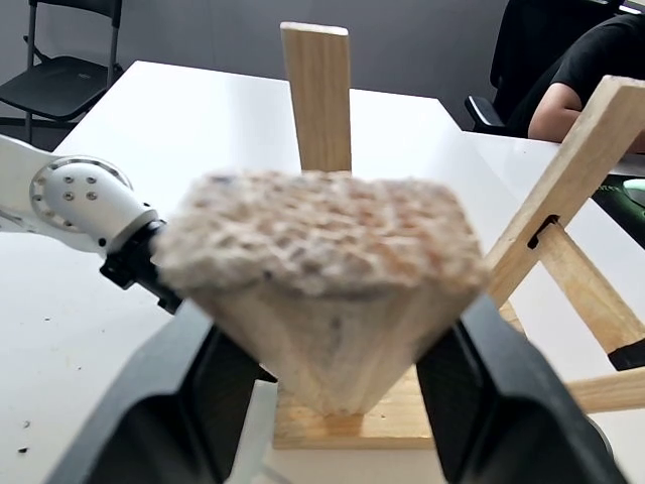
- Can you estimate how far the spot at pixel (99,176) is from the spot at pixel (15,149)? Use inches.
- 2.0 inches
- Determine the additional camera distance of the spot at pixel (50,395) over the spot at pixel (79,442). Use inches.
- 6.6 inches
- What's the range from the camera to the spot at pixel (66,195)? Use inches.
- 8.0 inches
- Could you estimate how far the spot at pixel (58,361) is from the camera? Use inches.
- 9.1 inches
- Pick the farther one: the spot at pixel (15,149) or the spot at pixel (115,86).
- the spot at pixel (115,86)
- From the spot at pixel (79,442), how far is the spot at pixel (50,395)? Use inches.
- 9.5 inches
- More than 20 inches between the camera and the spot at pixel (99,176)?
- no
- How far is the spot at pixel (66,195) away from the spot at pixel (58,361)? Use inches.
- 5.0 inches
